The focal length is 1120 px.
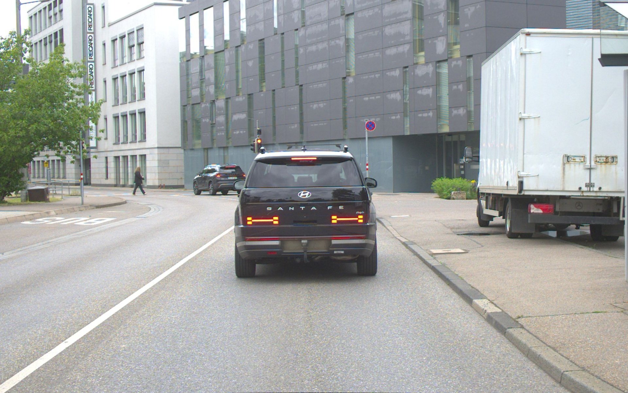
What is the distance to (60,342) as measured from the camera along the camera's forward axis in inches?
391

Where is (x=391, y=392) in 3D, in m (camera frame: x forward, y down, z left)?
(7.58, 1.34, -0.54)

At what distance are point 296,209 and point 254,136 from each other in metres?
58.6

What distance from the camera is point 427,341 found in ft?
31.7

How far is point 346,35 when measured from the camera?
59.6 m

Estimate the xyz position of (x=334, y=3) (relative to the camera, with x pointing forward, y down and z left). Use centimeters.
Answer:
(6074, -1015, -121)

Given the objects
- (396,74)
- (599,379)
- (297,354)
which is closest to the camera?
(599,379)

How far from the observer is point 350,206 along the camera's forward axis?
13.9m

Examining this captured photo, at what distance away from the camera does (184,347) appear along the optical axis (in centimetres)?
940

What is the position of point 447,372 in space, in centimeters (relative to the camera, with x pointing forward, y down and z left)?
(837, 133, -102)

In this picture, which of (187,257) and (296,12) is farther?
(296,12)

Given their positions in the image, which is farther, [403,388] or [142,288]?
[142,288]

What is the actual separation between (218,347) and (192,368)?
40.4 inches

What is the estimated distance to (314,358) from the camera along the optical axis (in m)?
8.84

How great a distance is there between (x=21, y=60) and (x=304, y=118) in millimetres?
23034

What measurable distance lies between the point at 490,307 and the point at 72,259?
9.82 m

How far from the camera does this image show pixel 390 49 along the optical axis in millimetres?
55079

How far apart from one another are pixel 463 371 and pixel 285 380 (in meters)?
1.35

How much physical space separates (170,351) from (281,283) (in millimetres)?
4977

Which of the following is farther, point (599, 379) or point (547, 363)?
point (547, 363)

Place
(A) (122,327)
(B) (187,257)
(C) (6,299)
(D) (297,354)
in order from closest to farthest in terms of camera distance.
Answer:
(D) (297,354)
(A) (122,327)
(C) (6,299)
(B) (187,257)

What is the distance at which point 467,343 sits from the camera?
9.64 meters

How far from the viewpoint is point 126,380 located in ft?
26.2
